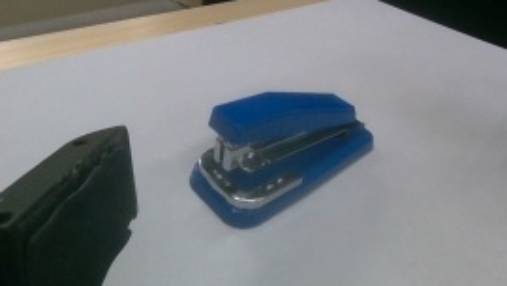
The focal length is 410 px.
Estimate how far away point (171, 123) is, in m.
0.299
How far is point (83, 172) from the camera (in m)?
0.068
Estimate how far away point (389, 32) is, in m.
0.521
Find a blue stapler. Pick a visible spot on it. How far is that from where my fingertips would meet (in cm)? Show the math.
Where the fingertips would meet: pixel (318, 142), depth ≈ 11.4 cm
Blue stapler: pixel (293, 136), depth ≈ 25.5 cm
Ahead = object depth - fingertip depth = 25.5 - 11.4 = 14.1 cm
Right of the fingertips ≈ -0.3 cm
Down from the fingertips ≈ 0.6 cm
Total distance = √(ahead² + right² + down²) = √(14.1² + (-0.3)² + 0.6²) = 14.1 cm
